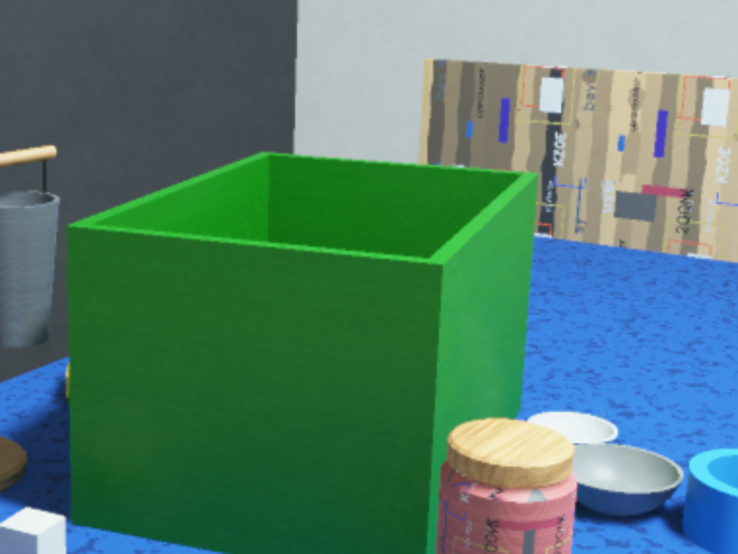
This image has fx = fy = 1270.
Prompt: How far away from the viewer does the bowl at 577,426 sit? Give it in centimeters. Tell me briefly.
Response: I'd estimate 113.1 cm.

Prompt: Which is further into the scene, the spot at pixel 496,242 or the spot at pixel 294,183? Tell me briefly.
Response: The spot at pixel 294,183 is deeper.

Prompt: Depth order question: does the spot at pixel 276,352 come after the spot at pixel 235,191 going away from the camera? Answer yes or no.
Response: No

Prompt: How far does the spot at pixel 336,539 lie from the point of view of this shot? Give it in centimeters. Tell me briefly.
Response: About 84.7 cm from the camera.

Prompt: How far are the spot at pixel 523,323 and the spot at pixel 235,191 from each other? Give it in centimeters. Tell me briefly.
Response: ~28.1 cm

